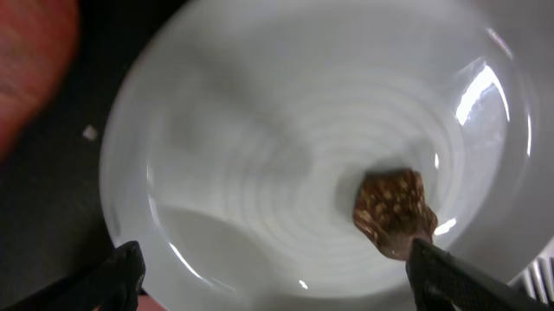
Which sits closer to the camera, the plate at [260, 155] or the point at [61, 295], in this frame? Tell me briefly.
That's the point at [61, 295].

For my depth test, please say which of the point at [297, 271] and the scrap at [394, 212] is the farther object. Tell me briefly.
The point at [297, 271], it's more distant.

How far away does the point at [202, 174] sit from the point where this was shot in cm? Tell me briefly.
Depth: 11.6cm.

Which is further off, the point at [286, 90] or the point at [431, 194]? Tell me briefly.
The point at [431, 194] is further.

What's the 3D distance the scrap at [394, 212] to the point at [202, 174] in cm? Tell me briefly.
Approximately 7.9cm.

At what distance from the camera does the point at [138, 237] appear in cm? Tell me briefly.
It's 11.2cm away.

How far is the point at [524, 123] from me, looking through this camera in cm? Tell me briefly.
That's 11.4cm.

